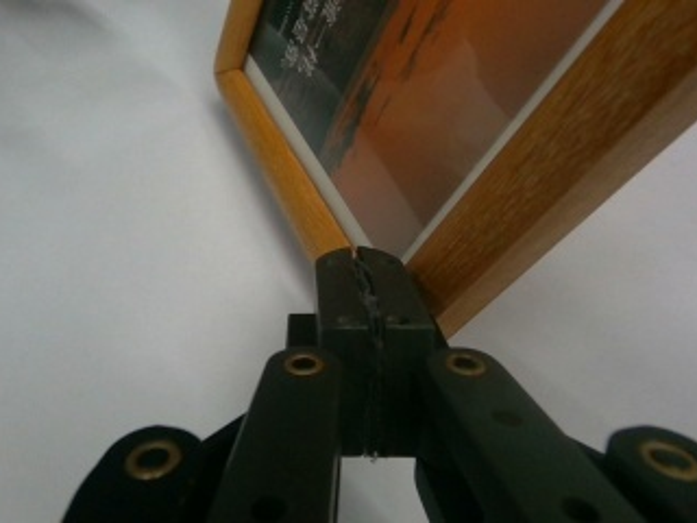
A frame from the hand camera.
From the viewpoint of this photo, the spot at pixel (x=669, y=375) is 0.126 meters away.
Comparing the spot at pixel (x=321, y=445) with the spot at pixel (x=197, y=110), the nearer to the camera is the spot at pixel (x=321, y=445).
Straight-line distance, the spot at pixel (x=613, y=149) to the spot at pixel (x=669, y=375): 0.081 meters.
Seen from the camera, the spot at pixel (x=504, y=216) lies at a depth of 0.087 meters.
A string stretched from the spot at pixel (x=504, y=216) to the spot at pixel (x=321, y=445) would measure 0.053 meters.
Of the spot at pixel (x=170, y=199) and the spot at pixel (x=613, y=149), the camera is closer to the spot at pixel (x=613, y=149).
